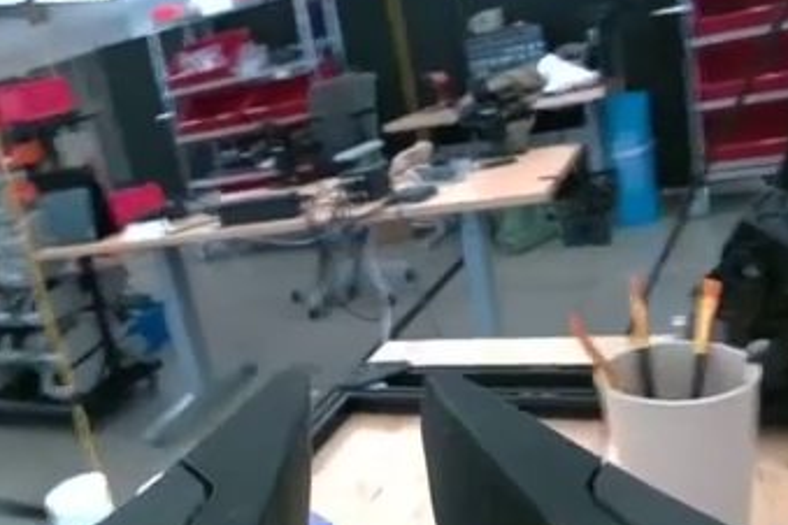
[request] If you want to line up with the white cup at 679,437, is it a left or a right move?
[reply] Right.
[request] Forward gap along the gripper's axis between gripper tips and the white cup at 679,437?
[reply] 257 mm.
[request] Up or down in my own frame, to aim at the white cup at 679,437?
[reply] Down.
